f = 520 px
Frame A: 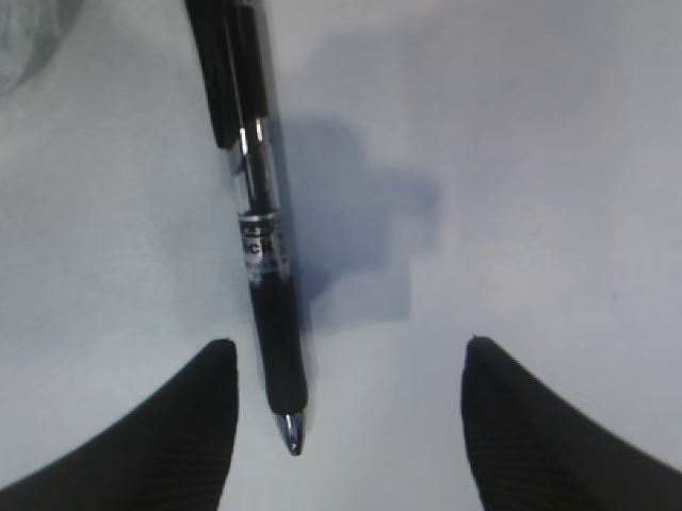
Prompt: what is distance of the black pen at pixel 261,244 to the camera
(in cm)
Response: 13.4

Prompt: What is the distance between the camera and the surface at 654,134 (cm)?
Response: 14.0

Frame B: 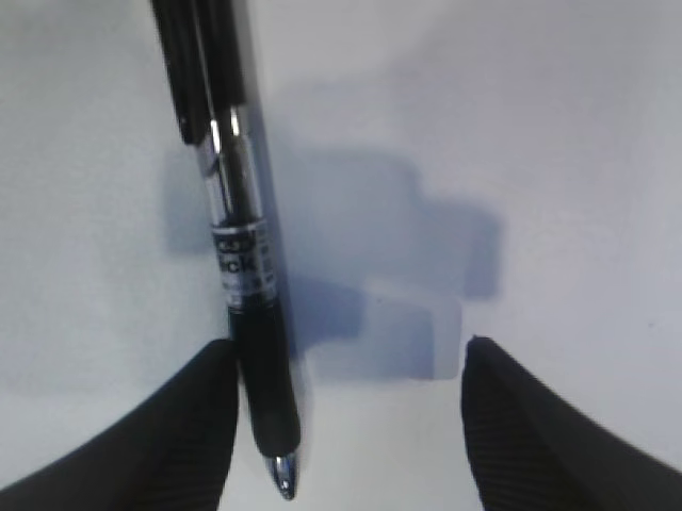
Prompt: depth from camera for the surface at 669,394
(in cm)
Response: 13.5

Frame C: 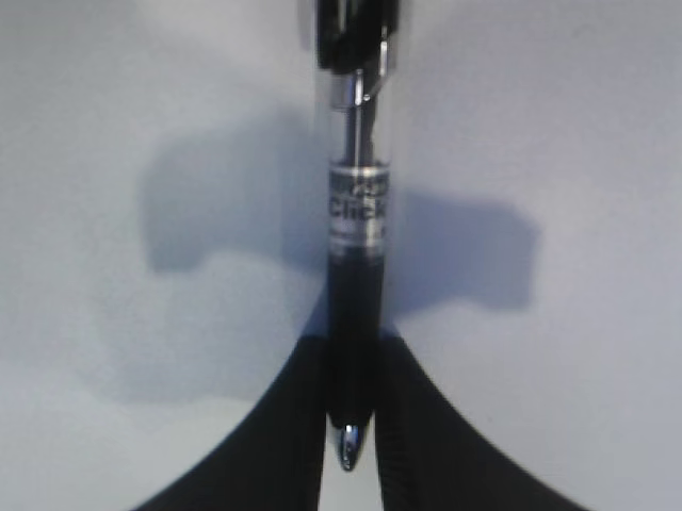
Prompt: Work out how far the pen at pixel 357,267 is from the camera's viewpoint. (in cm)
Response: 10.4

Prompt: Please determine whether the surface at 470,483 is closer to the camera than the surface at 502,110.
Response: yep

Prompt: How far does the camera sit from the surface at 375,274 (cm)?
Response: 10.6

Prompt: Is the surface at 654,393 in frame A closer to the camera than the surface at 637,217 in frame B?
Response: nope

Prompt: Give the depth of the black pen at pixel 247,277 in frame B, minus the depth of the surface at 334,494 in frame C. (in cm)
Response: -2.3

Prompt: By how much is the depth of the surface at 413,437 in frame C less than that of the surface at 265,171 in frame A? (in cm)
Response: 5.2

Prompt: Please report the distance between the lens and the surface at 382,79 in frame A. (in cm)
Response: 13.3

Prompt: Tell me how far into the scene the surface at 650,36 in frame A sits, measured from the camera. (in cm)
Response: 13.3

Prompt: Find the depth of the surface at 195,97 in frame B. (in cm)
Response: 10.1

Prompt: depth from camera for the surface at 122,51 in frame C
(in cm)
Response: 9.5

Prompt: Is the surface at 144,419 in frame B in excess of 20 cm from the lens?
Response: nope

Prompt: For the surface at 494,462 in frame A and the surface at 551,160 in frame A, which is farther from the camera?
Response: surface at 551,160 in frame A

